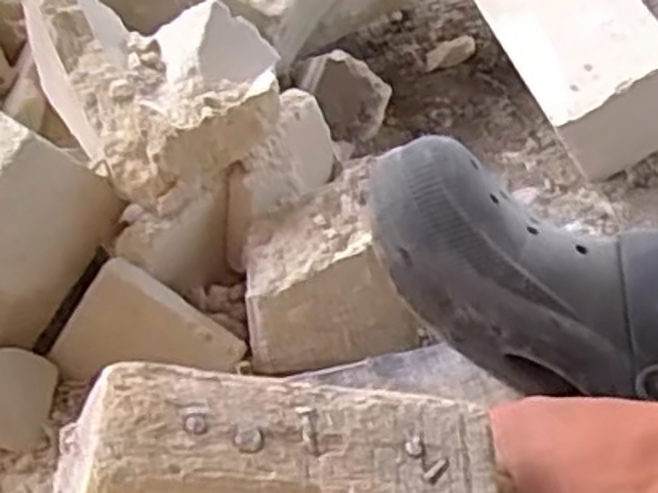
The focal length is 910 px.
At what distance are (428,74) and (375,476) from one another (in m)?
0.524

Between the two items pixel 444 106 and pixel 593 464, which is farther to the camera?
pixel 444 106

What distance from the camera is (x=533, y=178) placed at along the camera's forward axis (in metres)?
0.699

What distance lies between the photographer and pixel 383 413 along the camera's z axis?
31.5 cm

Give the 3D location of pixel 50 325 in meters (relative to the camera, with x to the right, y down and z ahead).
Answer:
(-0.178, 0.050, 0.595)

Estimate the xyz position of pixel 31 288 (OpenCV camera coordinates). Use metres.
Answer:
(-0.180, 0.025, 0.563)

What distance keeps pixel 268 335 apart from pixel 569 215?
10.23 inches

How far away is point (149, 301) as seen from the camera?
0.545 metres

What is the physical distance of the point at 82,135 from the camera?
23.28 inches

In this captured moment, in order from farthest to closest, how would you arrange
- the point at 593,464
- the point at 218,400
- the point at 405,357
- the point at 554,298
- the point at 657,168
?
the point at 657,168 > the point at 405,357 > the point at 554,298 > the point at 593,464 > the point at 218,400

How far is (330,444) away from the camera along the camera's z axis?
11.90 inches

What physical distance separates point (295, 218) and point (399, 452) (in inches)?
10.89

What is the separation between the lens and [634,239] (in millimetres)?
470

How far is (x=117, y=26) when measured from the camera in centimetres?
59.3

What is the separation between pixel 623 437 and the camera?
13.49 inches

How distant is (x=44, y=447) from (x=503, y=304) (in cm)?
27.6

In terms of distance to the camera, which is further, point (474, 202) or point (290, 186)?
point (290, 186)

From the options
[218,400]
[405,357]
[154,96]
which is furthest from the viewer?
[154,96]

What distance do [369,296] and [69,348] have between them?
182 millimetres

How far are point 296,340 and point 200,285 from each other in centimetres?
9.0

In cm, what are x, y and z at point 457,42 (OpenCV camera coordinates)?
(11.1, -17.6, 77.8)

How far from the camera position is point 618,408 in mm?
359

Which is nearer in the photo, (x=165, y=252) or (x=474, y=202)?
(x=474, y=202)
